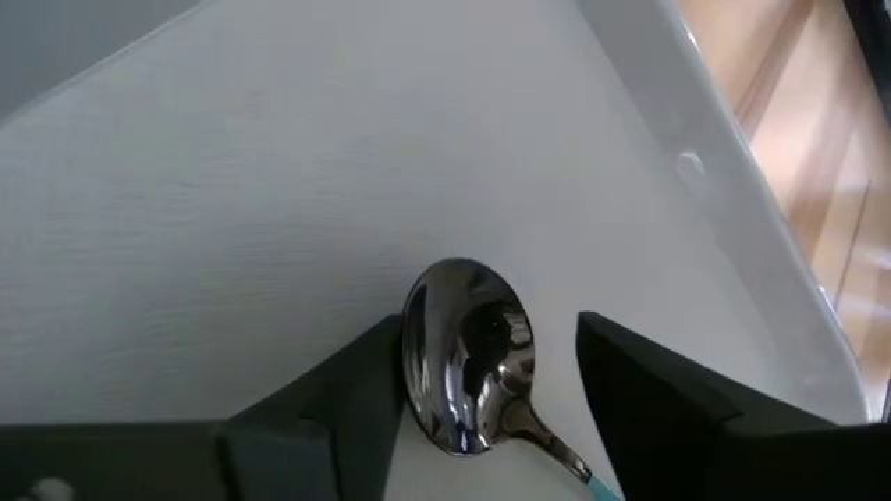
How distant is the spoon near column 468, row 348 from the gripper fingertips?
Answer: Estimated at 0.7 centimeters.
